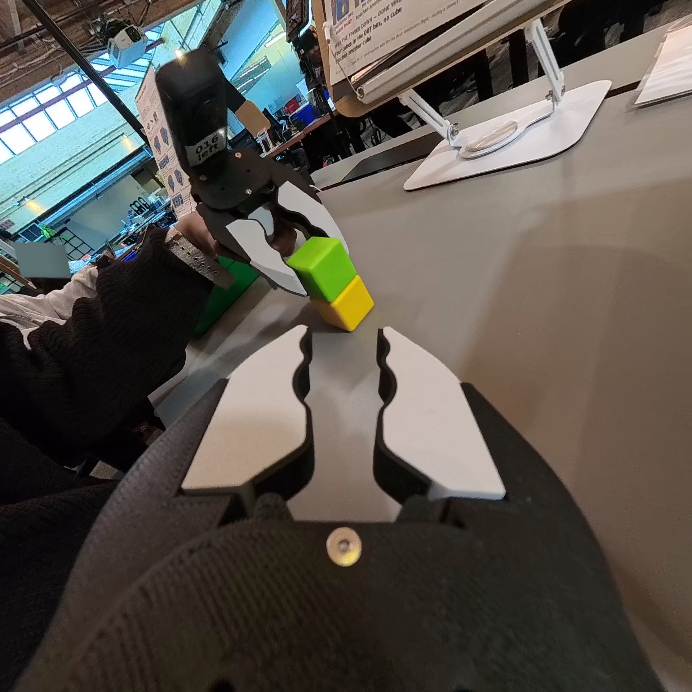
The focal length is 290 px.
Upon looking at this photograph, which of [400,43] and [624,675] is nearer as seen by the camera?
[624,675]

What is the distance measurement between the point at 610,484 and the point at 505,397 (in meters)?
0.060

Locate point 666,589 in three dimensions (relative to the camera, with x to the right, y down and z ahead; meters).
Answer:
(0.116, 0.088, 0.105)

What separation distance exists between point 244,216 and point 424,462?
28.0cm

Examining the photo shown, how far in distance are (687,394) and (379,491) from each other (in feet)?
0.527

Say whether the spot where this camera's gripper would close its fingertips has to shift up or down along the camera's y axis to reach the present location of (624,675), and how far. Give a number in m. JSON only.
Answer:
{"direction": "down", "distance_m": 0.053}

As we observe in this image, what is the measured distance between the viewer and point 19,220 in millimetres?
4908

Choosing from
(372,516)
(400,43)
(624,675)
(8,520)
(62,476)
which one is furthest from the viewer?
(400,43)

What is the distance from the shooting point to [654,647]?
99 millimetres

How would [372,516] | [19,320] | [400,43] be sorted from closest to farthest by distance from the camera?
[372,516] → [400,43] → [19,320]

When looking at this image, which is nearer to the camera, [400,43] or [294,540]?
[294,540]

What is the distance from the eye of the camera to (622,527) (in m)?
0.119

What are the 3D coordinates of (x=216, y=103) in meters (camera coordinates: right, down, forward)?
(-0.095, -0.177, 0.212)

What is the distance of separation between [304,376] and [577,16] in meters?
2.276

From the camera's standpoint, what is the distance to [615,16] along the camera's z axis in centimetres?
131.4

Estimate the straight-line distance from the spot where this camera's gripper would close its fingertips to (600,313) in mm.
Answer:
163

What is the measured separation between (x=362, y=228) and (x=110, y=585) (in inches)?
18.41

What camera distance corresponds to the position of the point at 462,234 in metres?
0.306

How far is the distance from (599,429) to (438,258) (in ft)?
0.685

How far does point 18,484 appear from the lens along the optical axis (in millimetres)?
240

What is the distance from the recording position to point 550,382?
0.169 m

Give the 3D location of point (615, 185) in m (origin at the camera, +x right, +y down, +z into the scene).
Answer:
(0.224, -0.134, 0.242)

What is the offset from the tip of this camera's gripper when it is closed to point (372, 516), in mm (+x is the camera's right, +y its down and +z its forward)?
(16, 108, 26)

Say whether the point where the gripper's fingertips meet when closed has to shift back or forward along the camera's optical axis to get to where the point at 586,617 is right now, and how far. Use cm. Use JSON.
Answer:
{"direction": "back", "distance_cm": 10.0}

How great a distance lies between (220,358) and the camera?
411 mm

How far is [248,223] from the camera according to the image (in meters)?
0.263

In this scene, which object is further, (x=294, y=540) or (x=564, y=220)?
(x=564, y=220)
